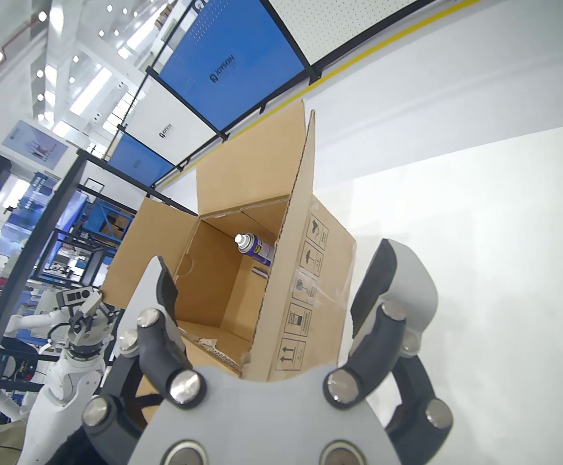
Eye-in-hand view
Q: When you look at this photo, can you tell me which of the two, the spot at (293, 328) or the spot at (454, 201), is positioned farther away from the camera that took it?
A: the spot at (454, 201)
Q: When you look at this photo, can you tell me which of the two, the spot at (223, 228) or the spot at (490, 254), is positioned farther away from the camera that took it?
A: the spot at (223, 228)
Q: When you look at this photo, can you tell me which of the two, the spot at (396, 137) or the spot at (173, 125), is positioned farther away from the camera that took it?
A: the spot at (173, 125)
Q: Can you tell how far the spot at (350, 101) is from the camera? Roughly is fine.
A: about 155 cm
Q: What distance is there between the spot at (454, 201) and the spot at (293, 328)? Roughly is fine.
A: about 29 cm
